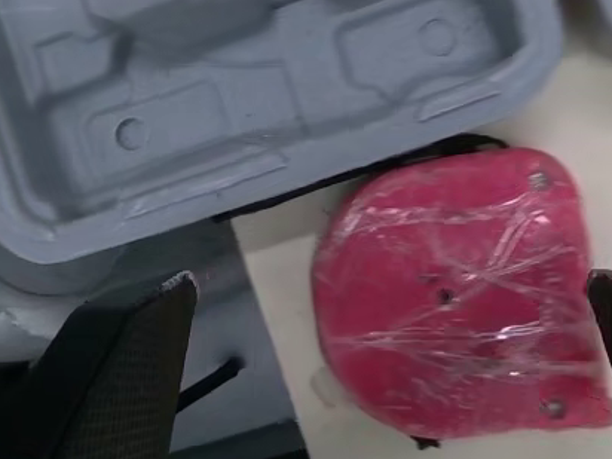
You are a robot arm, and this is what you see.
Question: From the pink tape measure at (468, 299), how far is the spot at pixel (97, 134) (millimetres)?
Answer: 86 millimetres.

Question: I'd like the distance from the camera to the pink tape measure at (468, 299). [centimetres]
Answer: 11.5 centimetres.

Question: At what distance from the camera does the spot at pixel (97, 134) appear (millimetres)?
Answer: 128 millimetres.

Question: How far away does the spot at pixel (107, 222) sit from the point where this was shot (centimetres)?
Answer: 11.7 centimetres.

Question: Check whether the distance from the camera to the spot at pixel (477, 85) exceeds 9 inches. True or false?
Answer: False.

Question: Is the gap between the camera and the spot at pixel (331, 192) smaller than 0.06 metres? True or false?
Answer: False.

